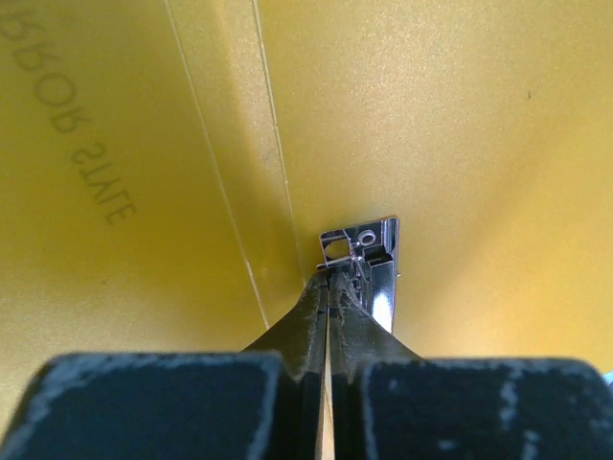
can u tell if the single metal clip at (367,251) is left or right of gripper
right

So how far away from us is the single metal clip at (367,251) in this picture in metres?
0.149 m

